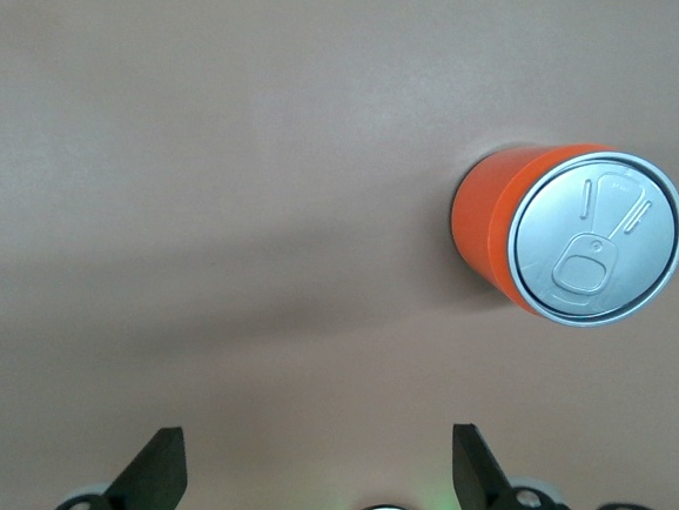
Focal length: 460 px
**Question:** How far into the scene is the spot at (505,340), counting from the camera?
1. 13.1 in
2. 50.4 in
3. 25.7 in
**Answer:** 3.

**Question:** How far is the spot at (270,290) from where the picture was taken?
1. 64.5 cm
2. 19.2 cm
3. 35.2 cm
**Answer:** 1.

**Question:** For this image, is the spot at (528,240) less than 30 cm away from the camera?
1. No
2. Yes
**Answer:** 1.

